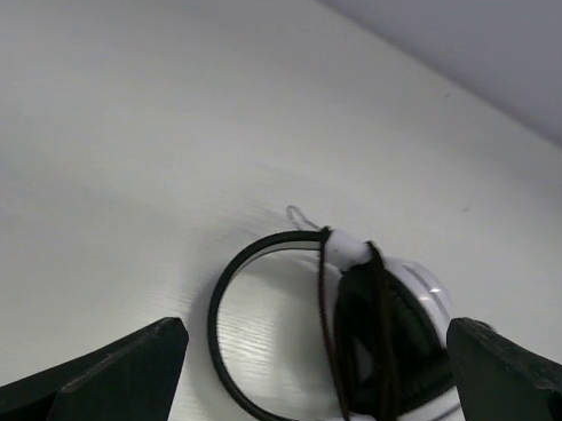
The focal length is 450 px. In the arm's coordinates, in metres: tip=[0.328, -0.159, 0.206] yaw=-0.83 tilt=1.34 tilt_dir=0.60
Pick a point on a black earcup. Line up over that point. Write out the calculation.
Black earcup: at (426, 376)
Where the gripper would land: (180, 402)
Error right in the picture ~ 0.137 m
Error up in the picture ~ 0.013 m
Picture right, in the arm's axes = (cos(yaw), sin(yaw)) = (cos(-0.83), sin(-0.83)) = (0.675, -0.738)
Picture up, in the arm's axes = (-sin(yaw), cos(yaw)) = (0.738, 0.675)
Move = error right * picture right + error up * picture up = 0.137 * (0.675, -0.738) + 0.013 * (0.738, 0.675) = (0.102, -0.092) m
Target = tip + move = (0.328, -0.159) + (0.102, -0.092) = (0.430, -0.251) m
Distance to move = sqrt(0.102**2 + (-0.092)**2) = 0.137 m
Lined up before the move (within 0.02 m)? 0.137 >= 0.02, so no
